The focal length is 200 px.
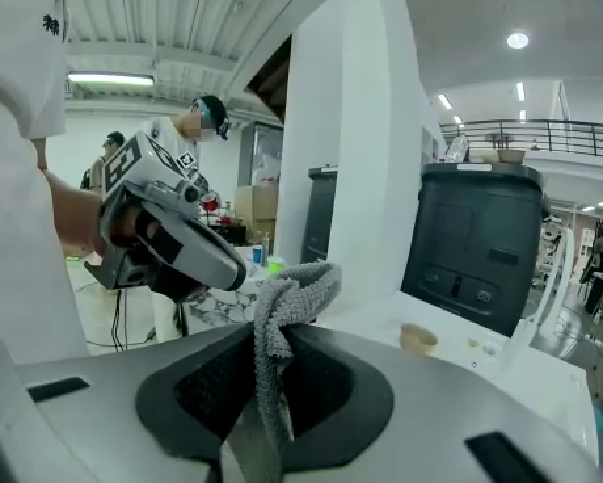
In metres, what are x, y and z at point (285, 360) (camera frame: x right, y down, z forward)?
(-0.007, 0.059, 0.092)

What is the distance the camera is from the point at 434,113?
239.8 centimetres

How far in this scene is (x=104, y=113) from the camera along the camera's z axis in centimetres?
184.7

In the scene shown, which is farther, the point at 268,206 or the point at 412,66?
the point at 268,206

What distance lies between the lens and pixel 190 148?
3.116ft

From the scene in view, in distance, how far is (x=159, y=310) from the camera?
0.793 metres

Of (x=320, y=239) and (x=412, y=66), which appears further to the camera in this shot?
(x=320, y=239)

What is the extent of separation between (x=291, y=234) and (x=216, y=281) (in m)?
1.385

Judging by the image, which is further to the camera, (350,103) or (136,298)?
(136,298)

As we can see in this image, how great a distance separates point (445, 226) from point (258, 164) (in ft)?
6.300

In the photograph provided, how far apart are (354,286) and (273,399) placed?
63.6 centimetres

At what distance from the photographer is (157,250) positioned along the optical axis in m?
0.138

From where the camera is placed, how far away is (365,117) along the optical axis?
604mm

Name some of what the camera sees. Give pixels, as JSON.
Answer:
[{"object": "grey cloth", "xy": [299, 288]}]

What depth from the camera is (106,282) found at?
0.141 m

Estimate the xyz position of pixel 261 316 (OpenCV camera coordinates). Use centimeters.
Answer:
(-2.0, 3.9, 9.8)

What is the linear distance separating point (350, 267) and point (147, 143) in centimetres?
67.1

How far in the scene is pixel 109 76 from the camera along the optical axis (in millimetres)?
1223
